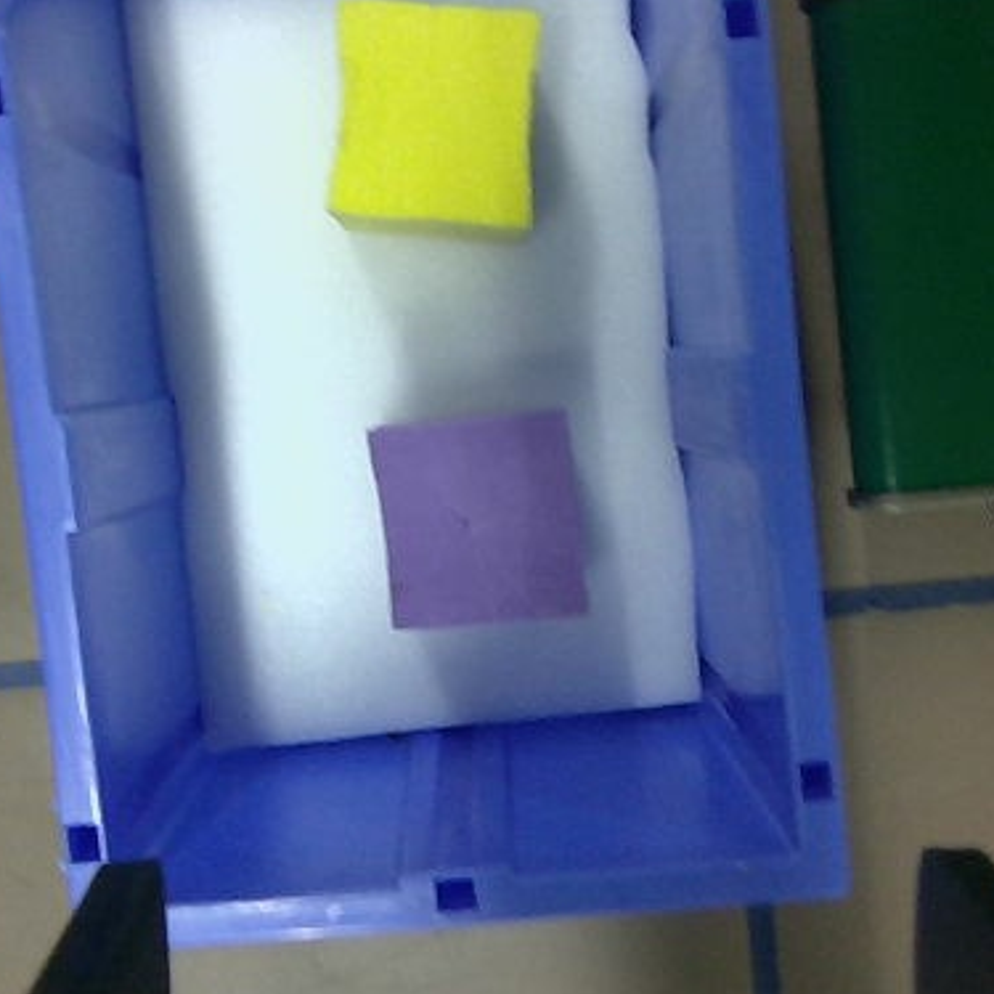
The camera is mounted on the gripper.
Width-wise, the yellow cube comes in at 5.3 centimeters.
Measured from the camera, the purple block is 35.7 centimeters away.
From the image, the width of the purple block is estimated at 5.6 centimeters.
